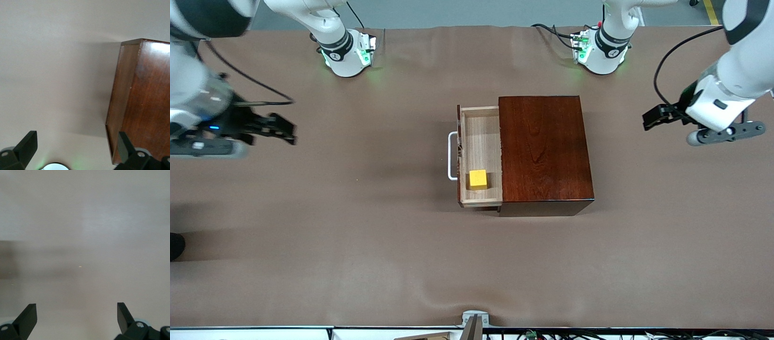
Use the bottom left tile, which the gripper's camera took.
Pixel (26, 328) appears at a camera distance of 124 mm.
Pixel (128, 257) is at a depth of 589 mm.
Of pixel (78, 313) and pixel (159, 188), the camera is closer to pixel (159, 188).
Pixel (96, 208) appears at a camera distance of 559 mm.
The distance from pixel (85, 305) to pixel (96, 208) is 429 mm.
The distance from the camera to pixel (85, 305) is 627 mm.
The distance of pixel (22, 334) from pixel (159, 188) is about 646 mm.
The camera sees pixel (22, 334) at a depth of 117 mm.
